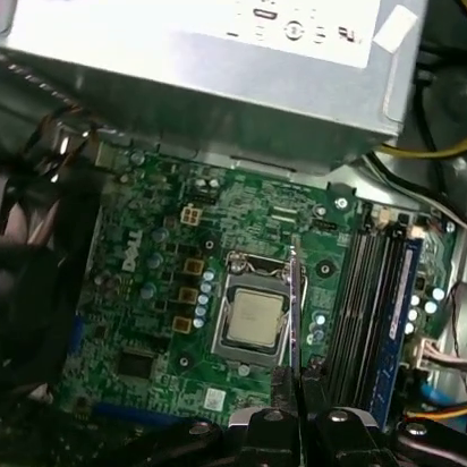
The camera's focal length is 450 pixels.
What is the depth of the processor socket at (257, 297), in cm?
27.8
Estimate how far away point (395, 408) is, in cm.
26.8
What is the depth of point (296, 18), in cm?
14.5
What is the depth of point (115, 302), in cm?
28.0
